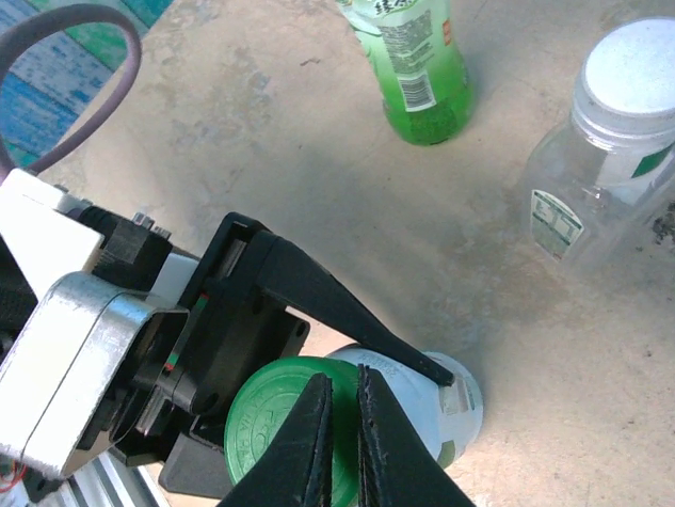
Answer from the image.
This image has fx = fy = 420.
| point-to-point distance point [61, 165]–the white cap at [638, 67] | 58.6 centimetres |
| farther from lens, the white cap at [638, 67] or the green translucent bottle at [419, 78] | The green translucent bottle |
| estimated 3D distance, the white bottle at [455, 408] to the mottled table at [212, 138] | 36.9 centimetres |
